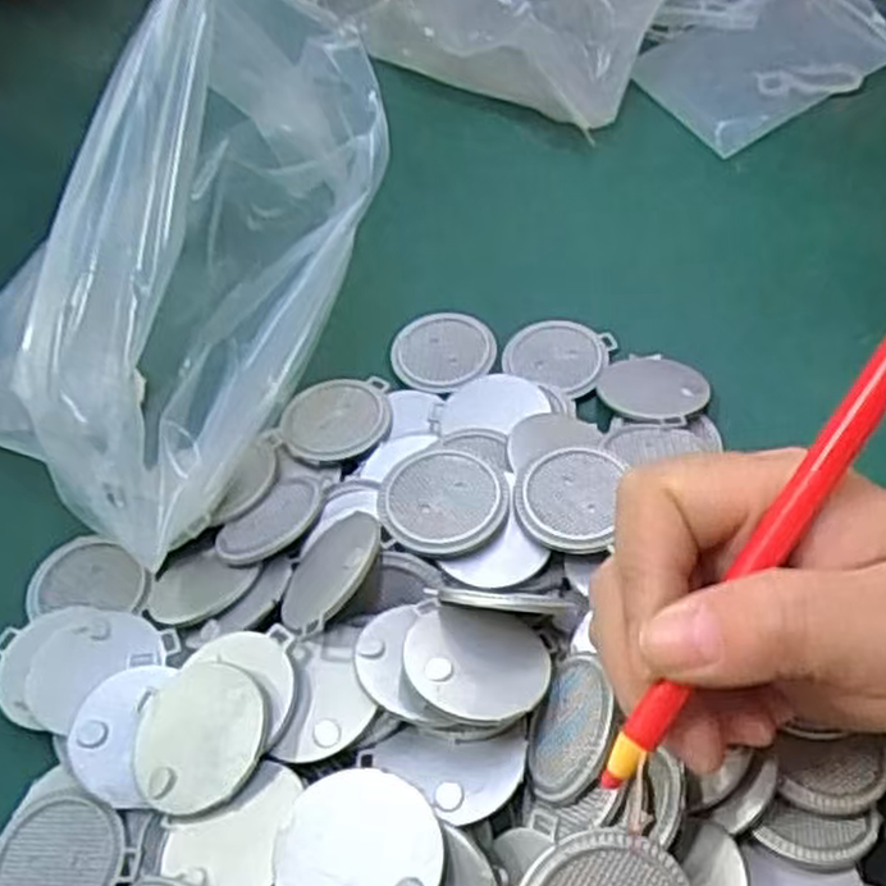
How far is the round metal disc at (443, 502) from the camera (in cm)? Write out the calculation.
Opposite edges: (377, 502), (509, 502)
Physical size ≈ 4.2 cm
Size in the image = 509 - 377 = 132 px
Focal length ≈ 970 px
Depth = focal length * physical size / size in the image = 970 * 4.2 / 132 = 30.9 cm
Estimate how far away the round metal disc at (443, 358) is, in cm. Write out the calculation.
Opposite edges: (389, 353), (497, 353)
Physical size ≈ 4.3 cm
Size in the image = 497 - 389 = 108 px
Depth = focal length * physical size / size in the image = 970 * 4.3 / 108 = 38.6 cm
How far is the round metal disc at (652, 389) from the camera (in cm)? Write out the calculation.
Opposite edges: (595, 389), (711, 389)
Physical size ≈ 4.3 cm
Size in the image = 711 - 595 = 116 px
Depth = focal length * physical size / size in the image = 970 * 4.3 / 116 = 36.0 cm
